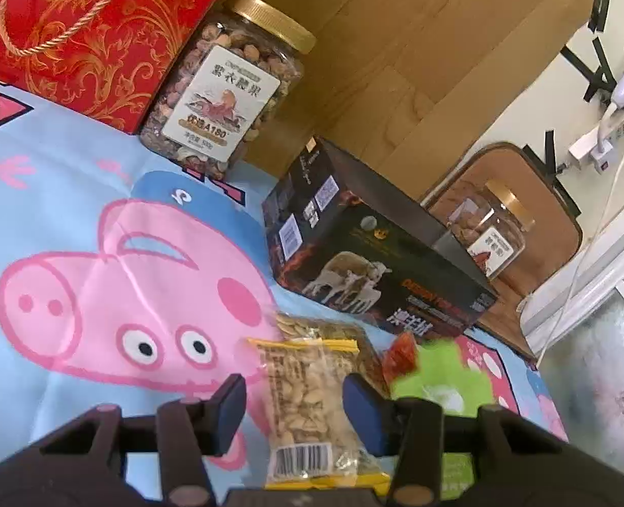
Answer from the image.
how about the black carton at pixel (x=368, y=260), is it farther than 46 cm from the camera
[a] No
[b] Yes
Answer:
[a]
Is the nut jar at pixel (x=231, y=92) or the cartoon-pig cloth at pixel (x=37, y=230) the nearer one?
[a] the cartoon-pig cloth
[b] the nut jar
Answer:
[a]
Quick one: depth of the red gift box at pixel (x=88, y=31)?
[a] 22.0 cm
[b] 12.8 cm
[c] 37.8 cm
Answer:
[a]
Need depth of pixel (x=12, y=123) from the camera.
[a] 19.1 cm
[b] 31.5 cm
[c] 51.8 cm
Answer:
[a]
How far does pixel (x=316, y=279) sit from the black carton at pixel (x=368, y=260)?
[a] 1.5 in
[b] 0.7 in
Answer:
[a]
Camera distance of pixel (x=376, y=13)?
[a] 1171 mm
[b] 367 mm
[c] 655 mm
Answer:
[b]
